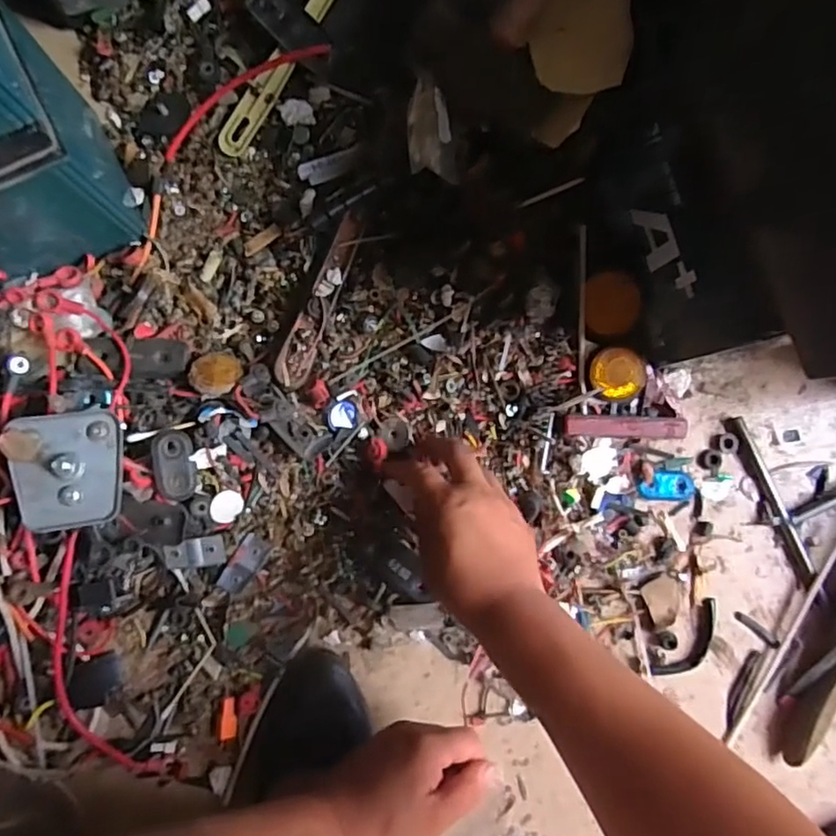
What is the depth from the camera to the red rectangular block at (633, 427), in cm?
50.9
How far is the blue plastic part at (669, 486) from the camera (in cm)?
52.1
